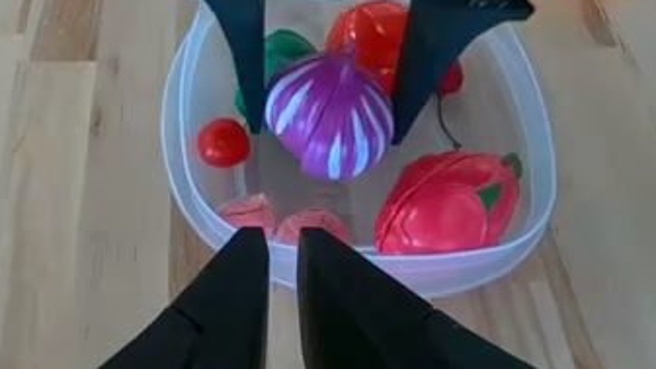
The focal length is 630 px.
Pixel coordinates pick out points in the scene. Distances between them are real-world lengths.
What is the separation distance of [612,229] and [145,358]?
32.4 centimetres

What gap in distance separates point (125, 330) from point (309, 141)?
11.7 centimetres

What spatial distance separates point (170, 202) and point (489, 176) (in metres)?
0.149

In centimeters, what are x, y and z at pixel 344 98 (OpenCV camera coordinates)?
(0.6, -3.6, 26.6)

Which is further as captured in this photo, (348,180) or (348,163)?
(348,180)

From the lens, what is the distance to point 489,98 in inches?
14.57

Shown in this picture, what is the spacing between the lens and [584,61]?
0.401 metres

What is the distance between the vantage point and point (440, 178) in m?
0.276

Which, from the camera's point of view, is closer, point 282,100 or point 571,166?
point 282,100

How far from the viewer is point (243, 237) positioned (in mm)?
102

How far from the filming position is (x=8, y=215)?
291 mm

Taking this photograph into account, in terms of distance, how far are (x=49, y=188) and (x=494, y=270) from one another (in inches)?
8.32

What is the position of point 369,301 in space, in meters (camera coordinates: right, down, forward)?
(0.005, 0.014, 0.079)

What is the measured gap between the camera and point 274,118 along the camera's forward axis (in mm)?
276

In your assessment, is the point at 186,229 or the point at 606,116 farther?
the point at 606,116

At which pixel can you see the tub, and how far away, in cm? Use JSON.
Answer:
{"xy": [190, 164], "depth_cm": 31.2}

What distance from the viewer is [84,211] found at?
0.299 metres

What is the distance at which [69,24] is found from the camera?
13.94 inches
